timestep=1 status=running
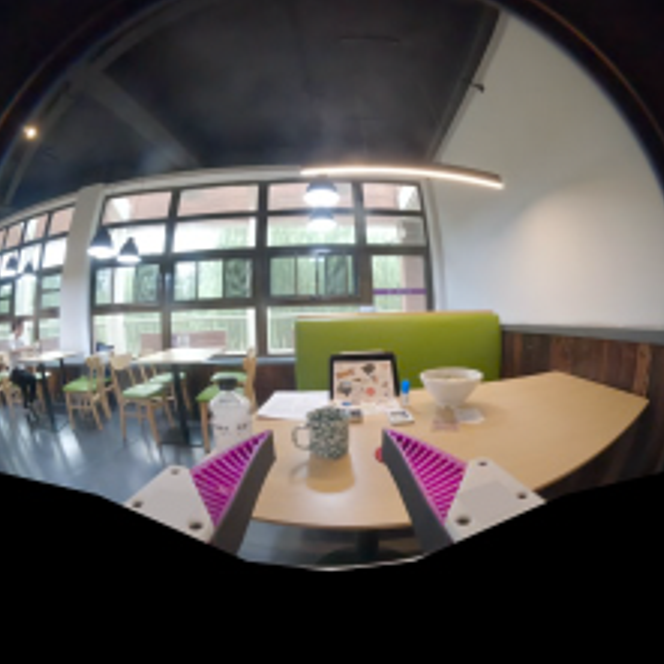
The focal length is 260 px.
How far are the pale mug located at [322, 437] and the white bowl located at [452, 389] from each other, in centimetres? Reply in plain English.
roughly 41 centimeters
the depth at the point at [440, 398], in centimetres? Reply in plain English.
The camera is 72 centimeters from the point at [440, 398].
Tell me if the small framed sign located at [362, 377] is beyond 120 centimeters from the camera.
No
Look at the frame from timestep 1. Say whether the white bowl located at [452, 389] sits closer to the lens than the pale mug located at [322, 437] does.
No
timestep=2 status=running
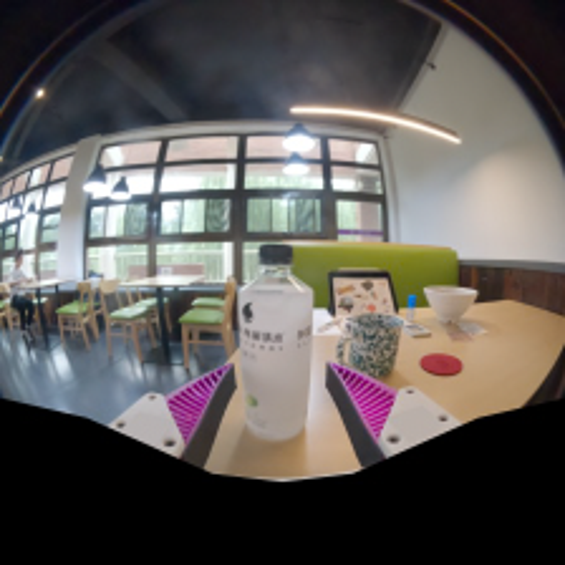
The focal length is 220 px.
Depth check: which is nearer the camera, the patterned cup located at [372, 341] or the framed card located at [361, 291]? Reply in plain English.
Should be the patterned cup.
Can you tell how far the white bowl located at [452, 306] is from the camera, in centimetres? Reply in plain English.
49 centimeters, roughly.
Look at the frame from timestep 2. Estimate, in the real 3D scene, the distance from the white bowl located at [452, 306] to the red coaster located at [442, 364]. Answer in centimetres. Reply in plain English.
About 28 centimeters apart.
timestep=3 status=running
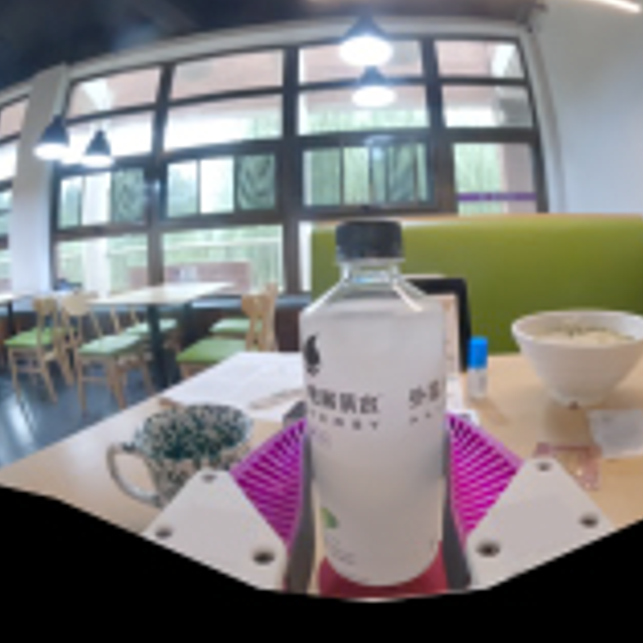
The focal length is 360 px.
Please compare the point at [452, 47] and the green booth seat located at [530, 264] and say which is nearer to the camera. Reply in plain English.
the green booth seat located at [530, 264]
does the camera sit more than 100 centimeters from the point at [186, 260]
Yes
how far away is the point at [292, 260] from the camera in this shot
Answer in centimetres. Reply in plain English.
About 294 centimeters from the camera.
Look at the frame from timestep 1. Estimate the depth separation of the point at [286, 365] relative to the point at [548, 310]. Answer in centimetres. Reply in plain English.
About 149 centimeters further away.
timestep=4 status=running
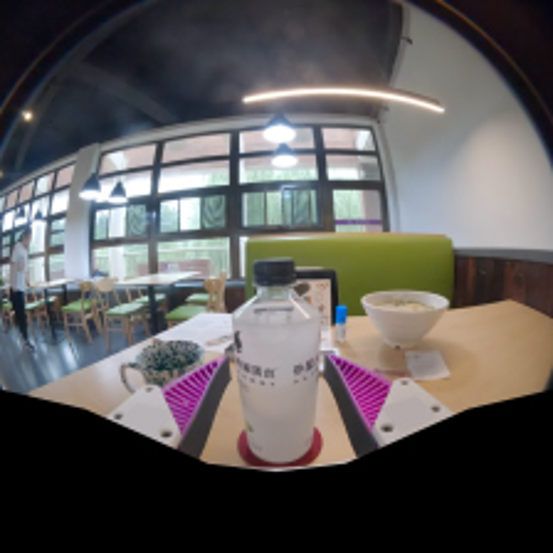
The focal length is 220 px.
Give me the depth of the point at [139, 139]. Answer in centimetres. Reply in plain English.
About 238 centimeters.
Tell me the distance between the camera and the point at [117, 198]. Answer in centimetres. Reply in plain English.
222 centimeters or so.
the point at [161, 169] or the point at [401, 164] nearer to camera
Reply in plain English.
The point at [401, 164], by the look of it.
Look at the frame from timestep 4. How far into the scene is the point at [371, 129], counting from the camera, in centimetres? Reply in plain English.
Approximately 248 centimeters.
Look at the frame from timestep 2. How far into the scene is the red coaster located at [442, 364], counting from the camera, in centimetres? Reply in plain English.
It's about 30 centimeters away.
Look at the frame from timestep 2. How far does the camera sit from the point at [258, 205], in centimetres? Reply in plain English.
It's about 272 centimeters away.
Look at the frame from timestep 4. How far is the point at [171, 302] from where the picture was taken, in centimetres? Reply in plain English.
The depth is 264 centimeters.
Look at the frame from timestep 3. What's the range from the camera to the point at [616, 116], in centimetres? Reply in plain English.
I'd say 111 centimeters.
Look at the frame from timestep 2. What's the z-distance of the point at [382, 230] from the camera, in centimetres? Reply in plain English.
That's 287 centimeters.
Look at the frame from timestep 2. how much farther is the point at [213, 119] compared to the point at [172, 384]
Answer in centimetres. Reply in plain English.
About 92 centimeters further away.
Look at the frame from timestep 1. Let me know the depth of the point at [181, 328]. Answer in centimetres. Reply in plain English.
About 281 centimeters.
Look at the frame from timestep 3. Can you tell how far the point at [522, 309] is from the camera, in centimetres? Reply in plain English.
Roughly 113 centimeters from the viewpoint.
